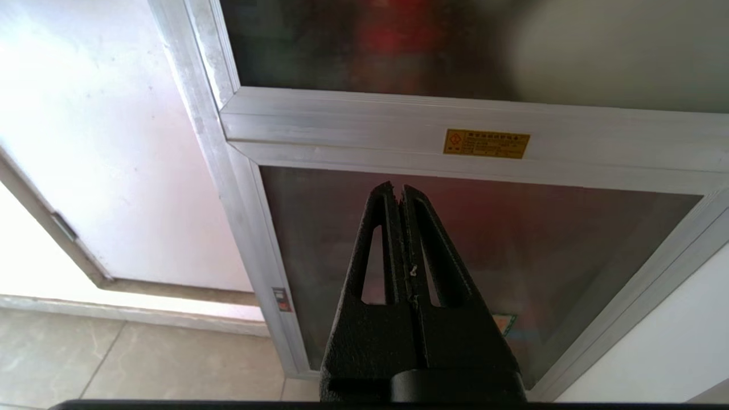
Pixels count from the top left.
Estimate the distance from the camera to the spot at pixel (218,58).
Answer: 37.4cm.
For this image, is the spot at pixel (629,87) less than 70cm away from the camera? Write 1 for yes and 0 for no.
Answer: 1
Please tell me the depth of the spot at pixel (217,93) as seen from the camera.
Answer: 40.4cm.
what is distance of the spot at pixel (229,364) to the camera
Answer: 115.7cm.
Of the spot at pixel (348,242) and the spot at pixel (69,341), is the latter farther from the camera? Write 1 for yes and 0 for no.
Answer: 1
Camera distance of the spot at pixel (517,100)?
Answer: 36.5cm.
